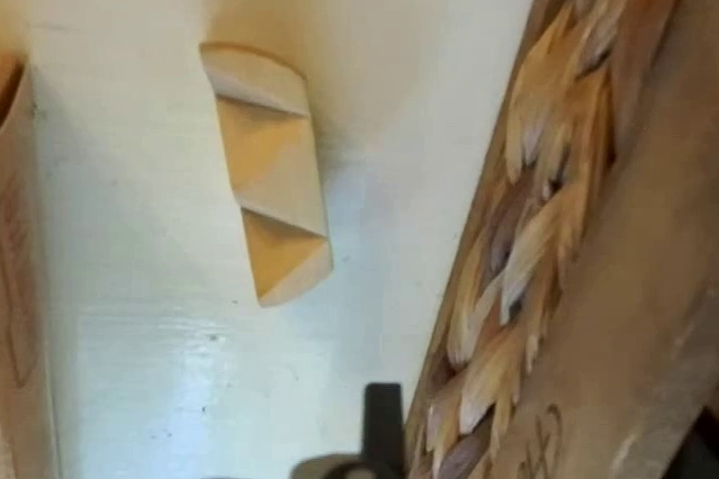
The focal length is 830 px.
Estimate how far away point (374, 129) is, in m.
0.23
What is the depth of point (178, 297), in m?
0.25
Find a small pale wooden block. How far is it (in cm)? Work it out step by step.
Pixel: (261, 97)
Edge pixels: (230, 176), (315, 156)
Apparent span = √((315 - 230)² + (176 - 156)²) = 87 px
True span ≈ 2.2 cm
Depth = focal length · true span / apparent span = 830 · 2.2 / 87 = 21.0 cm
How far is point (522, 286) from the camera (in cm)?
19.7
